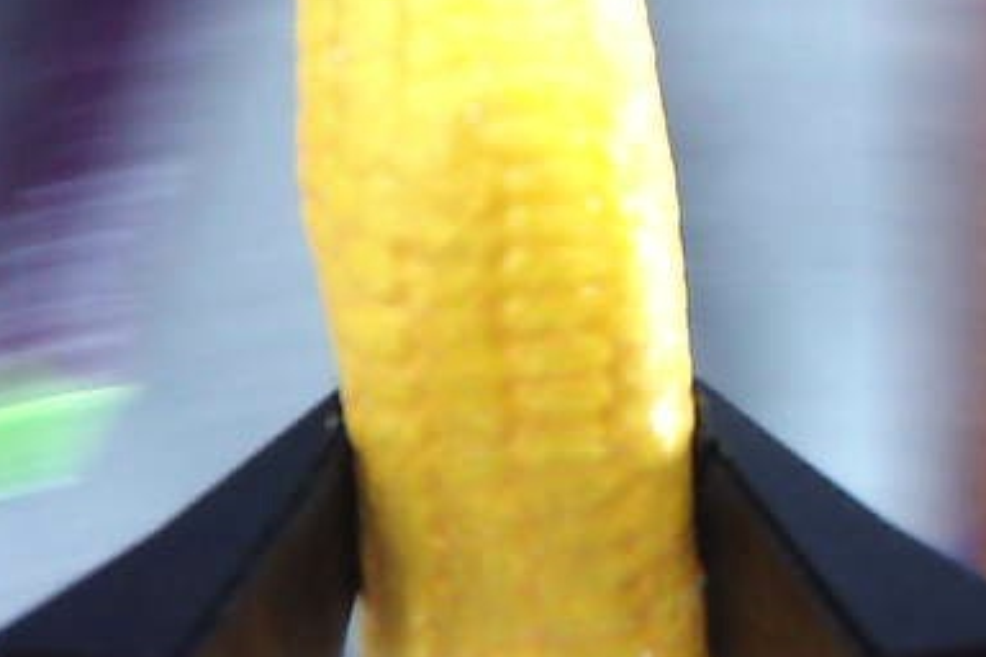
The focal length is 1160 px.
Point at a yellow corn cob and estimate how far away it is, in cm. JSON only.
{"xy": [484, 145], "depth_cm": 10.0}
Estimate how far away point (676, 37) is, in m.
0.40
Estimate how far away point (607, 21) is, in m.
0.10
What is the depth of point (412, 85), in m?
0.10
